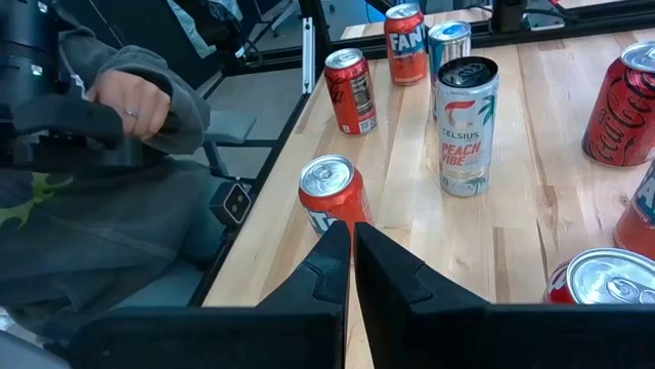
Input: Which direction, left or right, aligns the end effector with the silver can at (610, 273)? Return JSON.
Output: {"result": "right"}
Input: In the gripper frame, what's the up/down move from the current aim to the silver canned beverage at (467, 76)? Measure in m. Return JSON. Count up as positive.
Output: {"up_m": 0.039}
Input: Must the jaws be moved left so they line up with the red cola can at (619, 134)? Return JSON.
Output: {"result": false}
